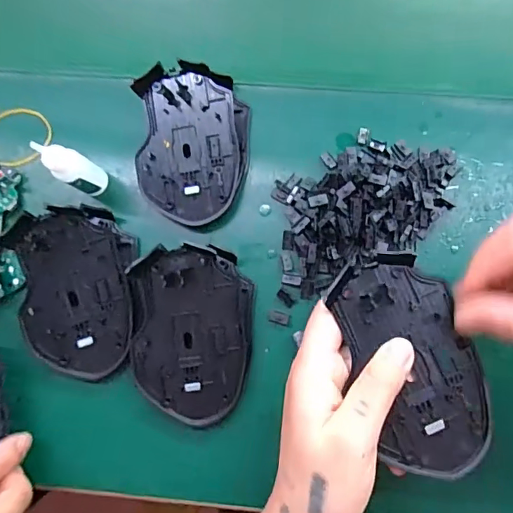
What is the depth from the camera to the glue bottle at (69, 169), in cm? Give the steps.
Edge pixels: (29, 146), (108, 185)
Actual span across the line of sight: about 6.1 cm
Span in the image = sqrt((108 - 29)^2 + (185 - 146)^2) = 88 px
Focal length: about 470 px
Depth = focal length * actual span / span in the image = 470 * 6.1 / 88 = 32.6 cm
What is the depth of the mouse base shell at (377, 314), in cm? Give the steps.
Edge pixels: (374, 255), (456, 478)
Actual span across the line of sight: about 12.9 cm
Span in the image = sqrt((456 - 374)^2 + (478 - 255)^2) = 238 px
Depth = focal length * actual span / span in the image = 470 * 12.9 / 238 = 25.5 cm
